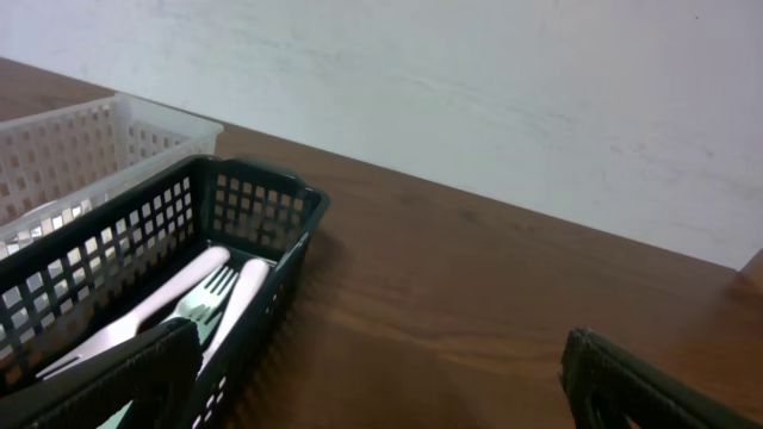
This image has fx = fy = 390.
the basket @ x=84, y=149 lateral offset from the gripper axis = left: 0.278 m
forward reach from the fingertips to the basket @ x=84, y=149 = 0.278 m
